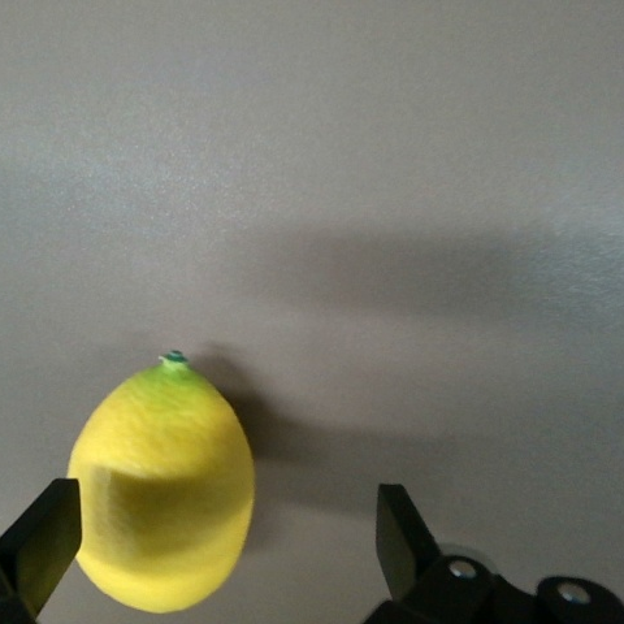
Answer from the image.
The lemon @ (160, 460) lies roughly 2.9 centimeters from the fingertips.
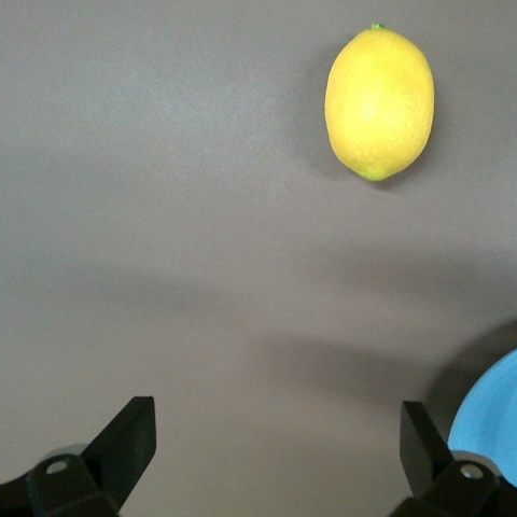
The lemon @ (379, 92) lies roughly 16.3 centimeters from the fingertips.
